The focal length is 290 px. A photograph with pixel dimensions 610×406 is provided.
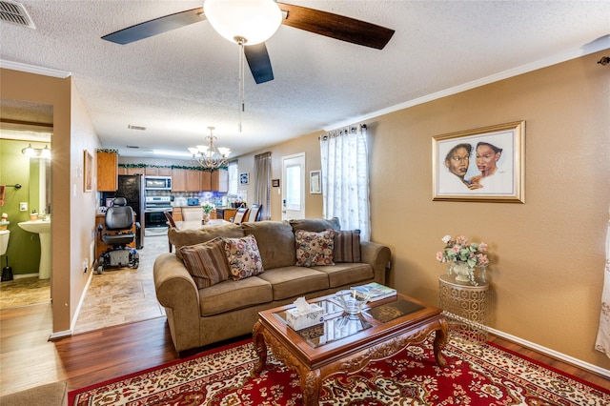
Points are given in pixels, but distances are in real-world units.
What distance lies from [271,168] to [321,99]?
3.32 m

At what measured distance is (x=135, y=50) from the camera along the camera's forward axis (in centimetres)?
224

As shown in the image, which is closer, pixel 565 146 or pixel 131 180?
pixel 565 146

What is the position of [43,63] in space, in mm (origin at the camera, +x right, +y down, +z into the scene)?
(-2216, -1183, 2441)

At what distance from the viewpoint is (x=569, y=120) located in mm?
2285

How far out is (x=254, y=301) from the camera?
103 inches

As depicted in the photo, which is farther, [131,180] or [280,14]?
[131,180]

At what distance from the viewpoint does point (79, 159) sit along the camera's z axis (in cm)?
314

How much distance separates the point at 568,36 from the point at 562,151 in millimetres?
839

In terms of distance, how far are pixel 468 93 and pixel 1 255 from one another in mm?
6357

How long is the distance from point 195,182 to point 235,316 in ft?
25.2

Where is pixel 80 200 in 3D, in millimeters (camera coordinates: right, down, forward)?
(-2517, -27, 3232)

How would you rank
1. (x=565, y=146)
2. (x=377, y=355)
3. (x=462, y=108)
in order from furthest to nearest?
(x=462, y=108), (x=565, y=146), (x=377, y=355)

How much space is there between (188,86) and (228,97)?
461 millimetres

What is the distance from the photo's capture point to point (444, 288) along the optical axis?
2.81 metres

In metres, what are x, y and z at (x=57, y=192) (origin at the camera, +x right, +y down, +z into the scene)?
(-2.23, -0.10, 2.60)

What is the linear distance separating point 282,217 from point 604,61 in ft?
16.5

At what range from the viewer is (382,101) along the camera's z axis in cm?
341

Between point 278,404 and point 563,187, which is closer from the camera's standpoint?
point 278,404

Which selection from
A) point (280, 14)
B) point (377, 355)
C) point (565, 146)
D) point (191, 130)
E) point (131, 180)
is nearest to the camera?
point (280, 14)

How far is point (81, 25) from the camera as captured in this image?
1.89 meters

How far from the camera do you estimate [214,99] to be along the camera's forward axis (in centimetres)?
334

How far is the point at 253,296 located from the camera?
260 cm
